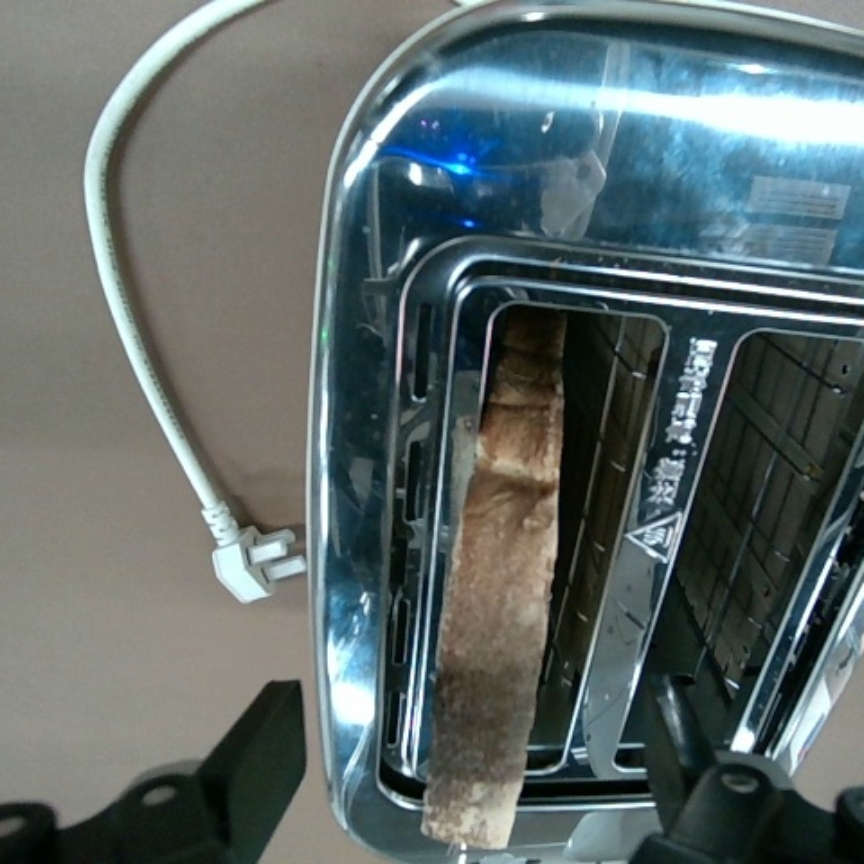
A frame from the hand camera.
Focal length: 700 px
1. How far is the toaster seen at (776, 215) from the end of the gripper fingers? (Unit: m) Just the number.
0.124
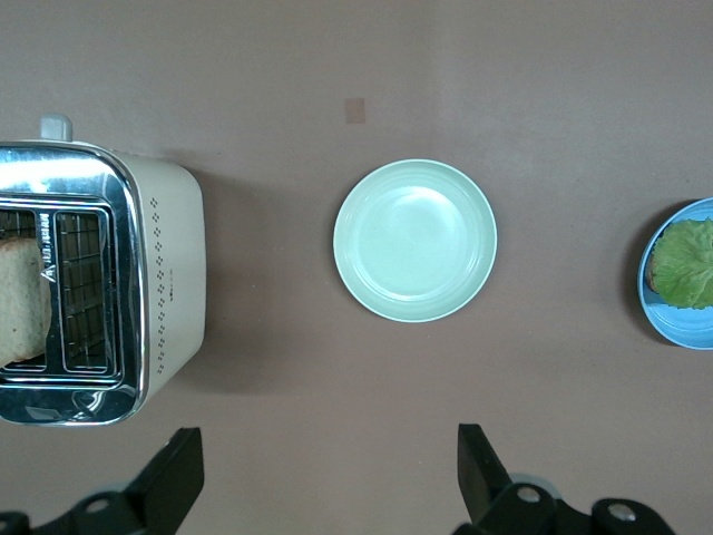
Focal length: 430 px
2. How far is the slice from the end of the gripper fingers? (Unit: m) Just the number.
0.342
